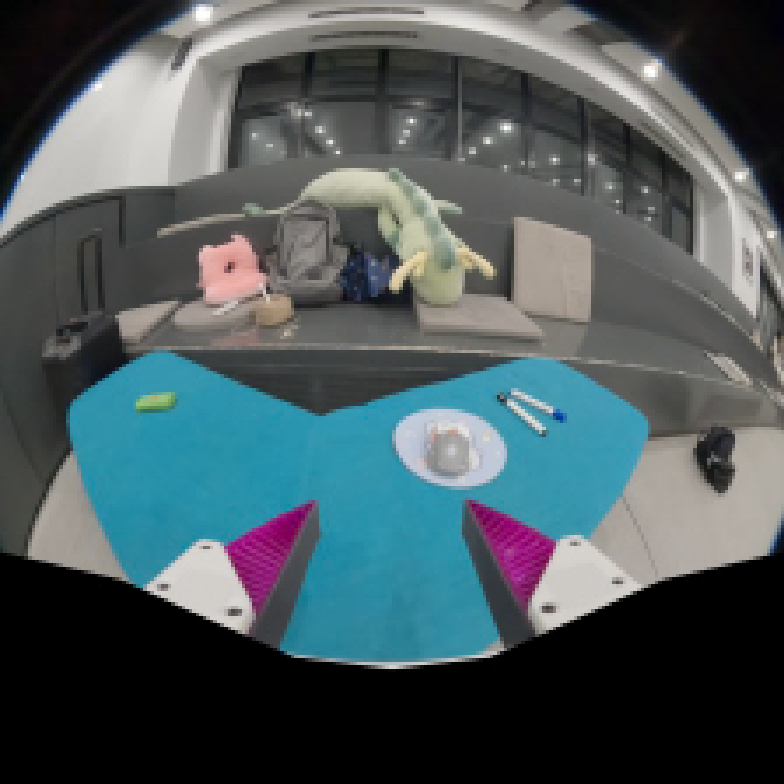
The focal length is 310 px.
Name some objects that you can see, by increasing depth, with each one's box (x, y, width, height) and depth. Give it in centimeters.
1. gray ball: [427, 434, 42, 42], 45.3 cm
2. light blue plate: [392, 410, 116, 80], 51.9 cm
3. green object: [136, 392, 42, 21], 53.8 cm
4. beige cushion: [256, 294, 38, 32], 97.3 cm
5. green dragon plush toy: [242, 168, 252, 136], 99.9 cm
6. gray backpack: [266, 200, 80, 104], 109.8 cm
7. beige cushion: [413, 294, 129, 46], 110.6 cm
8. dark blue bag: [340, 245, 59, 56], 116.8 cm
9. pink plush toy: [200, 234, 66, 70], 116.9 cm
10. beige cushion: [511, 217, 81, 105], 123.1 cm

